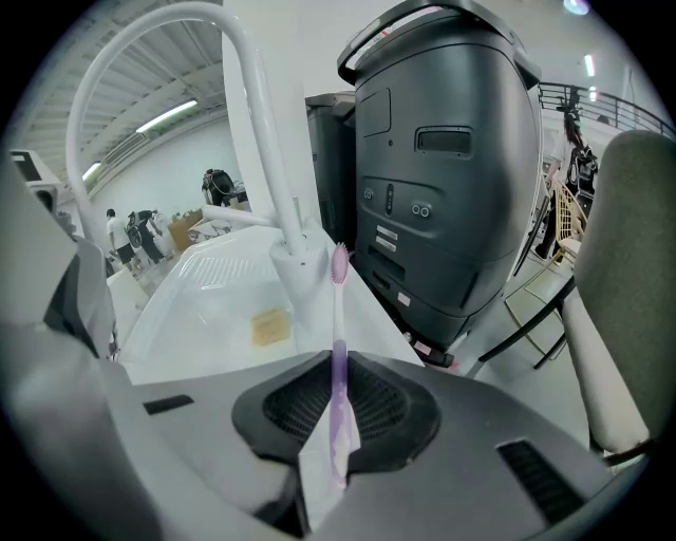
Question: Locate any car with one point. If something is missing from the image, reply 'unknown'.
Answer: unknown

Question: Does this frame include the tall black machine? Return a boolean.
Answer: True

